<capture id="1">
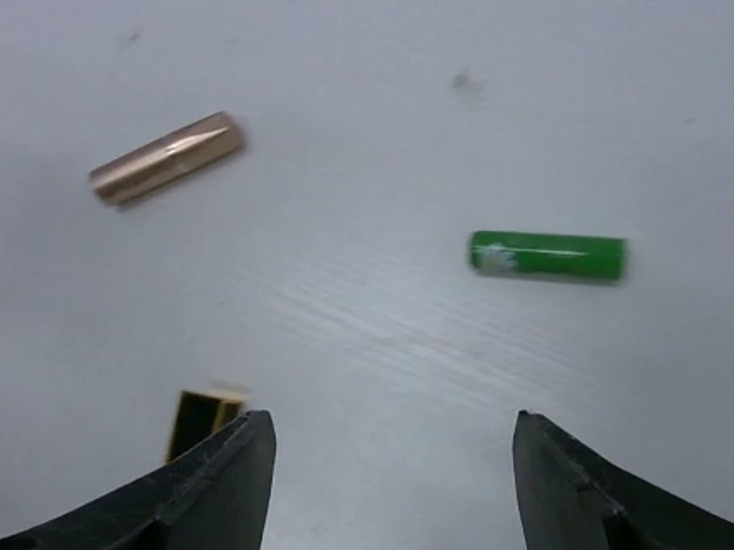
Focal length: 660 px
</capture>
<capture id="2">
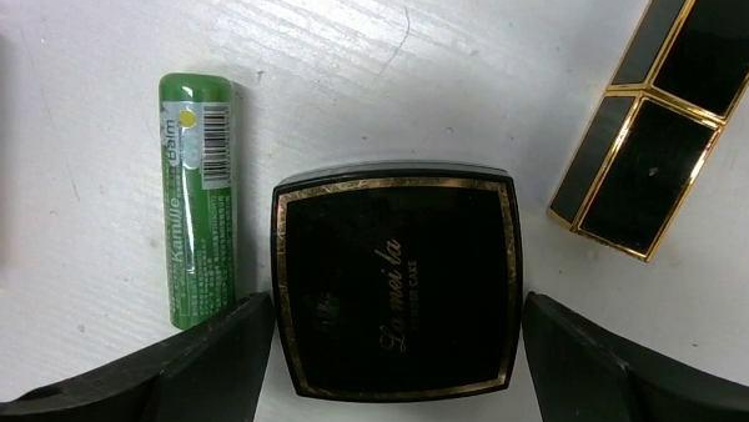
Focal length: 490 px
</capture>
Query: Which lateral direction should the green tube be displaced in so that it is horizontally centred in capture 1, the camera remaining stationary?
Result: left
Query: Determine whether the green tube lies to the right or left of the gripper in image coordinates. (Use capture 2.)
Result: left
